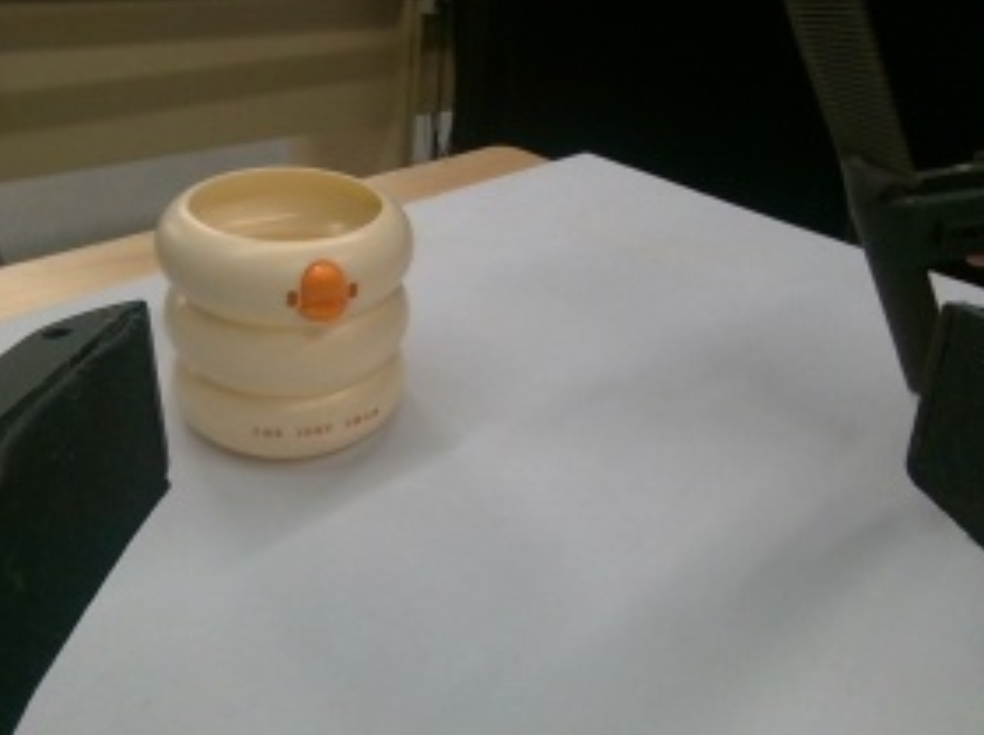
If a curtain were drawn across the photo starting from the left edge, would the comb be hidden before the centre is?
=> no
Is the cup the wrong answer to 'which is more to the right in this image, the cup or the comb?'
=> yes
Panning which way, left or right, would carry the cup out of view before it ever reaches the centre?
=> right
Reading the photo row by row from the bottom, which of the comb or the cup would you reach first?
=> the cup
